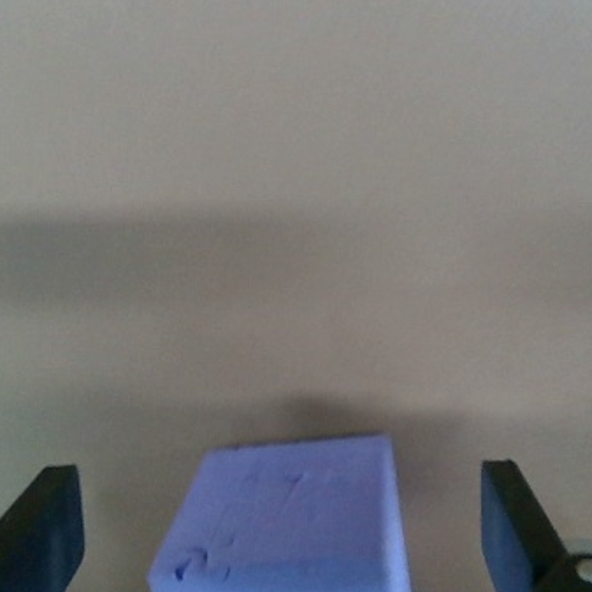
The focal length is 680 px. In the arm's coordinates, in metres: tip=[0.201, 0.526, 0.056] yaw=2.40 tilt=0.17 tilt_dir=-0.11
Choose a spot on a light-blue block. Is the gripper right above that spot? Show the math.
Light-blue block: at (283, 550)
Going straight down, the gripper lands at: (317, 375)
Error right in the image ≈ 0.001 m
Error up in the image ≈ -0.016 m
Image right, in the arm's axes = (cos(yaw), sin(yaw)) = (cos(2.40), sin(2.40)) = (-0.737, 0.675)
Image up, in the arm's axes = (-sin(yaw), cos(yaw)) = (-0.675, -0.737)
Move = error right × image right + error up × image up = 0.001 × (-0.737, 0.675) + (-0.016) × (-0.675, -0.737) = (0.010, 0.012) m
Goal = tip + move = (0.201, 0.526) + (0.010, 0.012) = (0.211, 0.538) m
Distance to move = √(0.010² + 0.012²) = 0.016 m
Lined up (within 0.02 m)? 0.016 < 0.02, so yes
